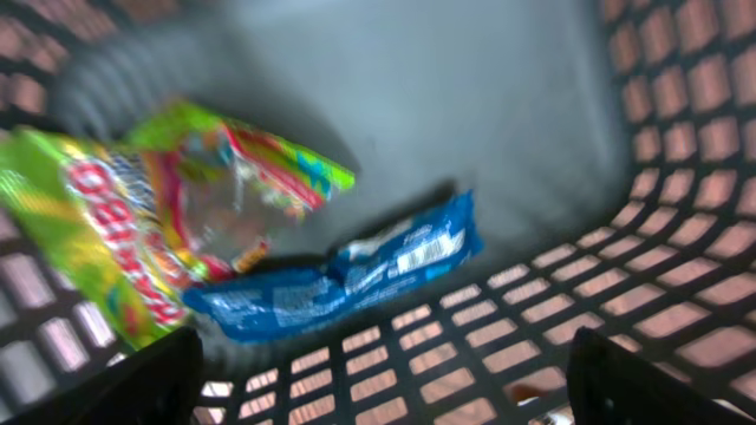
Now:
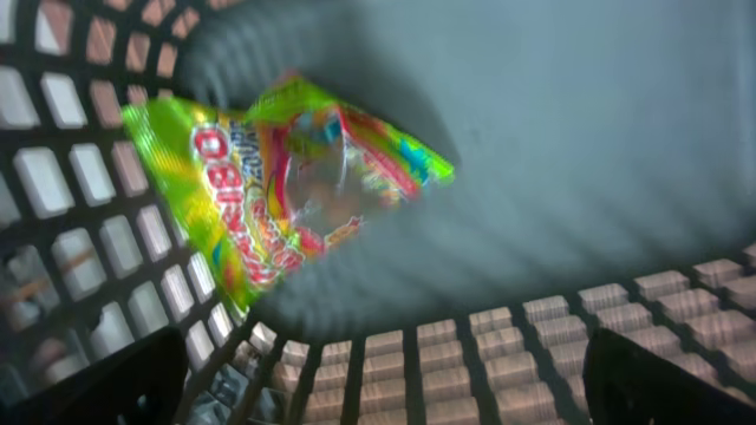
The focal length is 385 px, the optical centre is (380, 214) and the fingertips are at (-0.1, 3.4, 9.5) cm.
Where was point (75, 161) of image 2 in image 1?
out of view
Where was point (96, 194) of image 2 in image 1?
out of view
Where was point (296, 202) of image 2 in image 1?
[195, 230]
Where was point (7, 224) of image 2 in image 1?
out of view
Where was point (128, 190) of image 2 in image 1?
out of view
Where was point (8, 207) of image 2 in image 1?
out of view
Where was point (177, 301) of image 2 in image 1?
[66, 356]
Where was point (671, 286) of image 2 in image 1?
[564, 257]
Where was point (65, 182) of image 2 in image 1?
out of view
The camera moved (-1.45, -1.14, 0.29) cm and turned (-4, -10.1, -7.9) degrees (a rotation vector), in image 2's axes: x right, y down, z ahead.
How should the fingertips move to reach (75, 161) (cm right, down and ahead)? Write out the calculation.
Match in image 1: out of view, so can't triangulate
Depth ~ 17.0 cm
Right of the camera ~ -13.7 cm
Down from the camera ~ -2.4 cm
From the fingertips = (right, down, depth) - fingertips = (-13.7, -2.4, 17.0) - (-0.1, 3.4, 9.5) = (-13.6, -5.8, 7.5) cm
Between the fingers? no
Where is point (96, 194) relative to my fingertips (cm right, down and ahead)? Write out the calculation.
Match in image 1: out of view, so can't triangulate
Depth ~ 17.7 cm
Right of the camera ~ -13.3 cm
Down from the camera ~ -0.9 cm
From the fingertips = (right, down, depth) - fingertips = (-13.3, -0.9, 17.7) - (-0.1, 3.4, 9.5) = (-13.2, -4.3, 8.2) cm
Between the fingers? no
